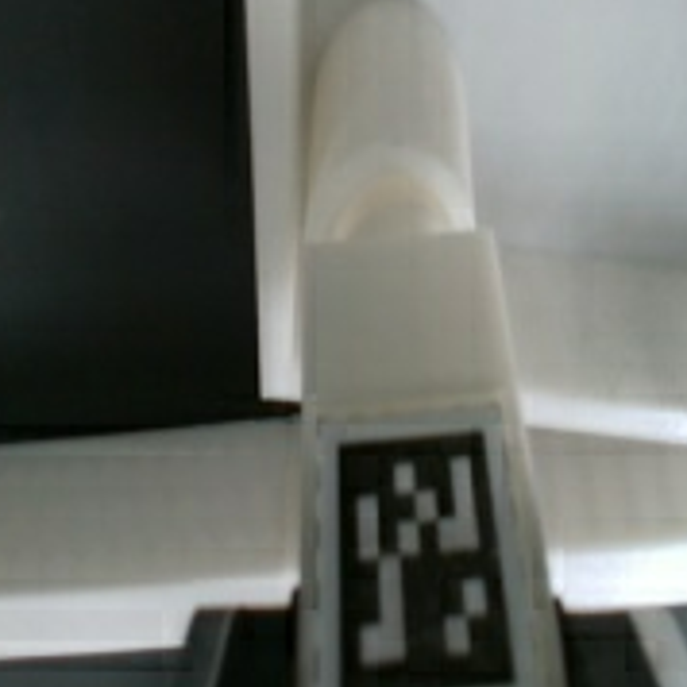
Q1. Distance of the spot at (179, 461) from the lens?
A: 18.1 cm B: 48.5 cm C: 29.6 cm
A1. A

Q2. What's the camera's distance to the spot at (580, 152)?
A: 13.5 cm B: 9.4 cm
A2. A

Q3. Is the camera closer to the spot at (79, 90) than to the spot at (67, 387)?
A: No B: Yes
A3. B

Q4. Does the camera see the spot at (399, 59) from a shorter distance than the spot at (623, 422)?
A: No B: Yes
A4. B

Q5. At what distance from the camera does the spot at (25, 476) appear?
A: 11.8 cm B: 18.3 cm
A5. B

